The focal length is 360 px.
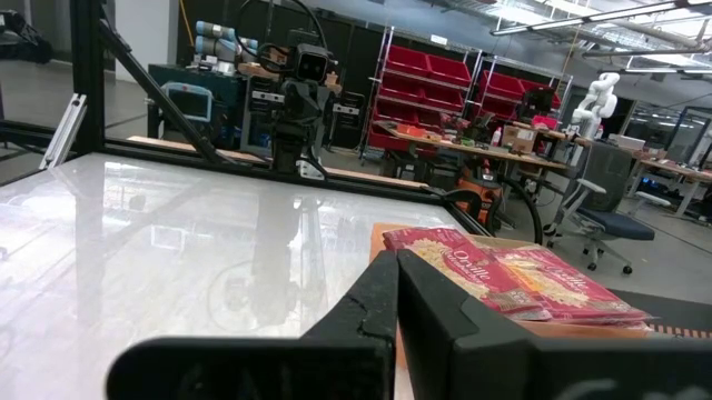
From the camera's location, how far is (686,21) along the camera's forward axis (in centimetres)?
451.4

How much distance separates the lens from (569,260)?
2946 millimetres

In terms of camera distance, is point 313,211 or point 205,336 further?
point 313,211

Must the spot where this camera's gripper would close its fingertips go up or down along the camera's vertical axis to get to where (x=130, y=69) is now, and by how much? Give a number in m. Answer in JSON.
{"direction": "up", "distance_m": 0.248}

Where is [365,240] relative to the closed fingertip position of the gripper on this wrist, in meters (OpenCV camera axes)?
(0.002, 0.042, 0.453)

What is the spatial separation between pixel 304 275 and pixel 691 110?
631.4 cm

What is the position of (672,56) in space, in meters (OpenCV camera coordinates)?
(4.114, -1.905, 4.647)

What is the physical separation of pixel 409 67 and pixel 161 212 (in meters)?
3.542

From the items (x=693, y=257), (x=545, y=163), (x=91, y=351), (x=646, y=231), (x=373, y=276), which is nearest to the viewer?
(x=373, y=276)

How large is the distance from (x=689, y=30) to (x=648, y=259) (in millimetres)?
3275

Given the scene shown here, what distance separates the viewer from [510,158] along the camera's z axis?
317.4 centimetres

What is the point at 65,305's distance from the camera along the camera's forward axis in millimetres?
307

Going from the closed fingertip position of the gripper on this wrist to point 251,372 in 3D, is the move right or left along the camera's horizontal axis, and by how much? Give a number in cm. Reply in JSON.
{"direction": "left", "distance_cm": 2.1}

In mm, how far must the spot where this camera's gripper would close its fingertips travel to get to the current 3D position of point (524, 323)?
259

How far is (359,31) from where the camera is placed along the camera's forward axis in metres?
4.318

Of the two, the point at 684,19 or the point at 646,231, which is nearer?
the point at 646,231

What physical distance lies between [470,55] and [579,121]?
1507 mm

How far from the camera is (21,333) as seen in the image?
0.887ft

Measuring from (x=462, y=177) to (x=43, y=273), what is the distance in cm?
315.3

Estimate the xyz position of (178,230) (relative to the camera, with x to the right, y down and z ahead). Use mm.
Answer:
(-233, 37, 465)

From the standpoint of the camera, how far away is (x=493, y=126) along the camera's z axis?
369.6 cm

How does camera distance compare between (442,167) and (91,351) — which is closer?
(91,351)

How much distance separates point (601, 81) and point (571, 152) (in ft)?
2.321

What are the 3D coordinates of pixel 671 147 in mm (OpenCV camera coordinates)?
(4234, -737, 4793)

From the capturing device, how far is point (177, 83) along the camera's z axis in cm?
238.8

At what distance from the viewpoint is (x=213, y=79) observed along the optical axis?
245.0 cm

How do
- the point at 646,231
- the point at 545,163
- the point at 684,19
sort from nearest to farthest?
the point at 646,231 → the point at 545,163 → the point at 684,19
